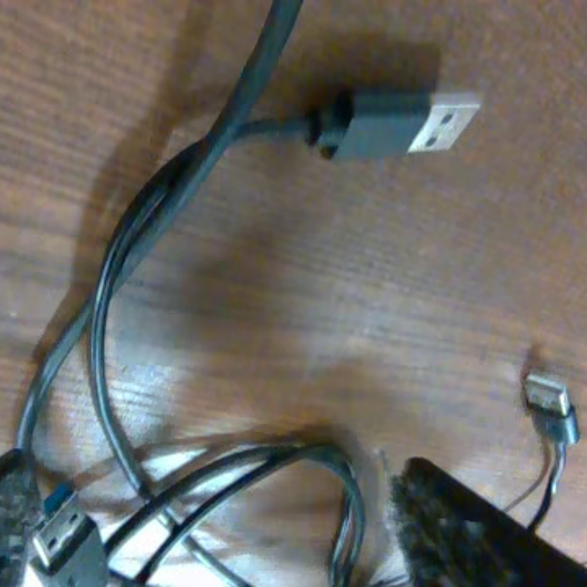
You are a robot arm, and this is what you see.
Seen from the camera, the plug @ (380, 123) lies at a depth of 10.1 cm.
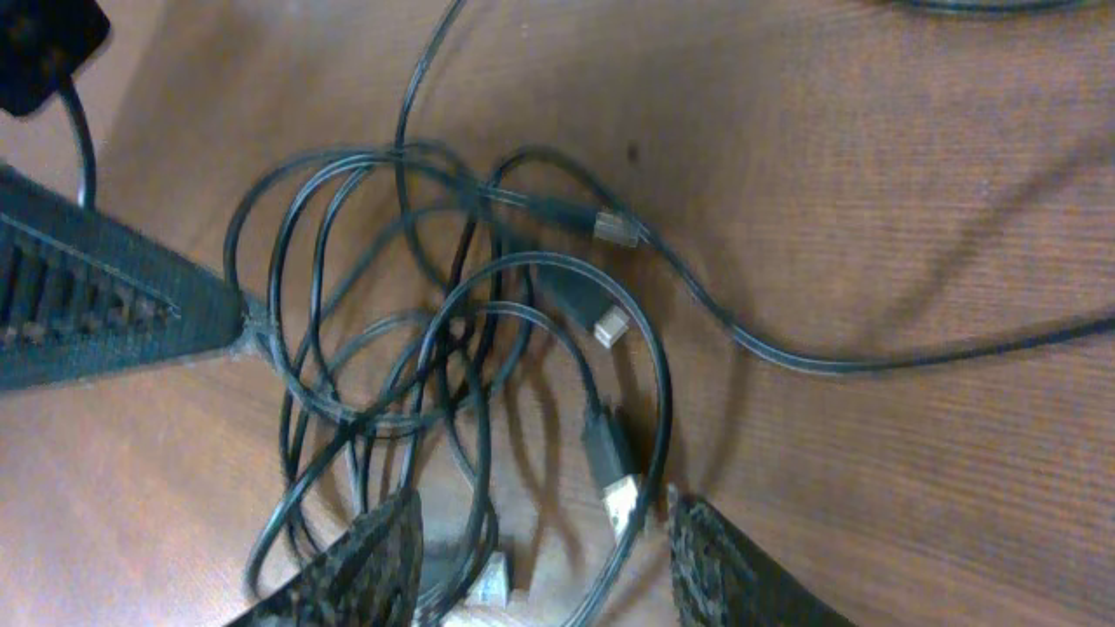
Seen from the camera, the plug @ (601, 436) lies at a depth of 14.7 cm.
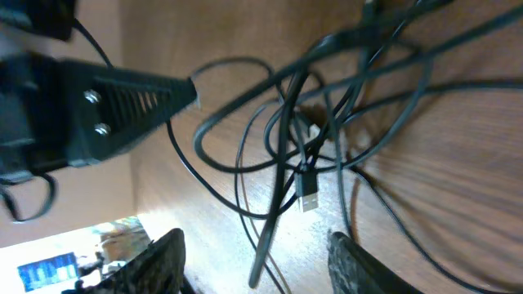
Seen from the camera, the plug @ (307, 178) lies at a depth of 17.4 cm.
